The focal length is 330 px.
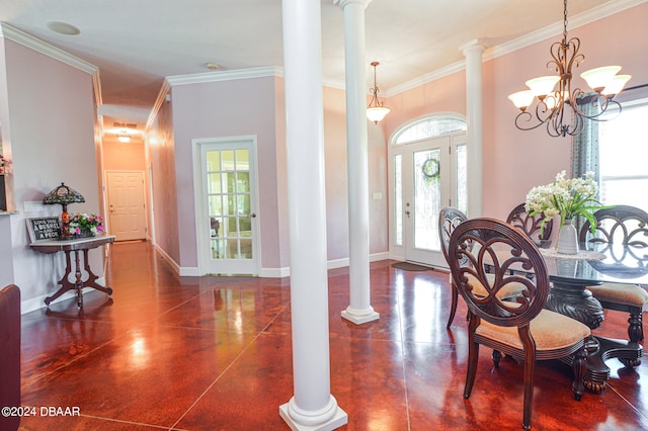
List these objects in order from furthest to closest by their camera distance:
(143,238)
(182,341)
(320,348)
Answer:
(143,238) → (182,341) → (320,348)

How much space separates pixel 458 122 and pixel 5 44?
549 centimetres

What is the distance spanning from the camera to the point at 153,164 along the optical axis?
7.40 m

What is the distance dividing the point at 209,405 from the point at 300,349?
2.47ft

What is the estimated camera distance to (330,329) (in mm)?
2973

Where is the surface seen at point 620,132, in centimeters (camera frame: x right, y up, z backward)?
(297, 84, -328)

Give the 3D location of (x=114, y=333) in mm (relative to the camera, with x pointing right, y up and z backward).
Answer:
(-1901, -1072, -2980)

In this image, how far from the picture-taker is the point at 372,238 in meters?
5.81

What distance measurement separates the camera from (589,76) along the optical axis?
7.02 feet

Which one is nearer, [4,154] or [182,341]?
[182,341]

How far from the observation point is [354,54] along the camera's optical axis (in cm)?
294

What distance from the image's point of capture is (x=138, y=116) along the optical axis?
714cm

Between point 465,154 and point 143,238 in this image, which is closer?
point 465,154

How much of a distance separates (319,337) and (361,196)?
1584 mm

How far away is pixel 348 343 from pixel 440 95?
12.9 feet

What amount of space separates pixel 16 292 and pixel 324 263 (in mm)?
1220

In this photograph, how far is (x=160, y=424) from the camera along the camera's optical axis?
1.78 meters

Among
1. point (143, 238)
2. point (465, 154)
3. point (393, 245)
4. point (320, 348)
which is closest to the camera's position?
point (320, 348)

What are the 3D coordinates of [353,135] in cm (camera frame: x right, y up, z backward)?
(27, 73, -297)

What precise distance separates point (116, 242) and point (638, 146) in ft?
34.9

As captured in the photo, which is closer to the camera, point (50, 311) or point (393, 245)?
point (50, 311)

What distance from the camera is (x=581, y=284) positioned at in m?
1.83

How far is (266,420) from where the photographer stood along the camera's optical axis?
5.87ft
